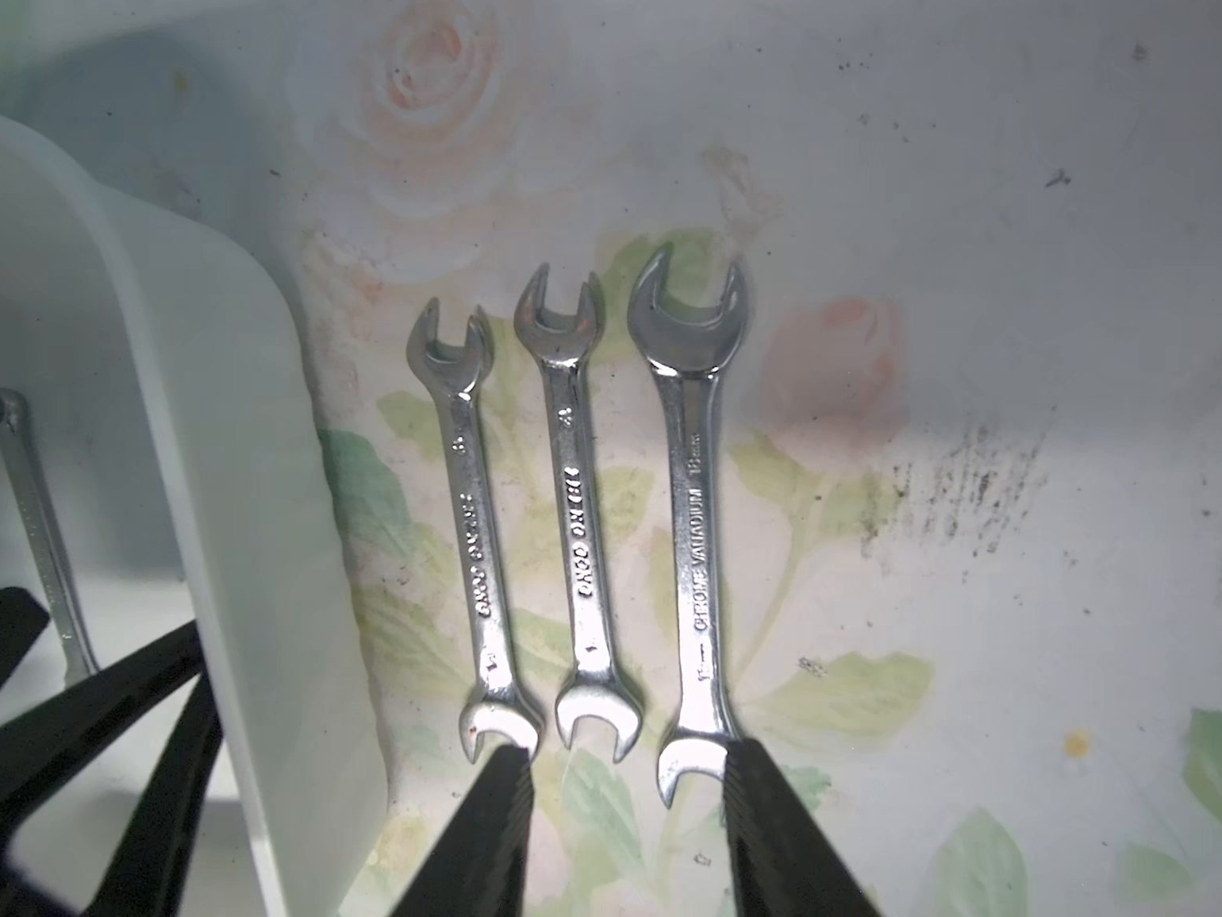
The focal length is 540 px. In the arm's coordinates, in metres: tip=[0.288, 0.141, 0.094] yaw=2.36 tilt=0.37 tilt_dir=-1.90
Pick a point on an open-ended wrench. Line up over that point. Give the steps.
Open-ended wrench: pixel (688, 346)
Spot straight below the gripper: (658, 584)
Gap right in the image ≈ 0.007 m
Gap up in the image ≈ 0.072 m
Image right, in the arm's axes = (cos(yaw), sin(yaw)) = (cos(2.36), sin(2.36)) = (-0.710, 0.704)
Image up, in the arm's axes = (-sin(yaw), cos(yaw)) = (-0.704, -0.710)
Move = gap right · image right + gap up · image up = 0.007 · (-0.710, 0.704) + 0.072 · (-0.704, -0.710) = (-0.056, -0.046) m
New position = tip + move = (0.288, 0.141) + (-0.056, -0.046) = (0.232, 0.095) m
Length of the move = √((-0.056)² + (-0.046)²) = 0.072 m
Already lined up (within 0.02 m)? 0.072 ≥ 0.02, so no
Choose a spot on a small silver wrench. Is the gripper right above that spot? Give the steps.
Small silver wrench: pixel (5, 409)
Spot straight below the gripper: (658, 584)
Gap right in the image ≈ -0.250 m
Gap up in the image ≈ 0.050 m
Image right, in the arm's axes = (cos(yaw), sin(yaw)) = (cos(2.36), sin(2.36)) = (-0.710, 0.704)
Image up, in the arm's axes = (-sin(yaw), cos(yaw)) = (-0.704, -0.710)
Move = gap right · image right + gap up · image up = -0.250 · (-0.710, 0.704) + 0.050 · (-0.704, -0.710) = (0.142, -0.211) m
New position = tip + move = (0.288, 0.141) + (0.142, -0.211) = (0.430, -0.070) m
Length of the move = √(0.142² + (-0.211)²) = 0.254 m
Lined up (within 0.02 m)? 0.254 ≥ 0.02, so no
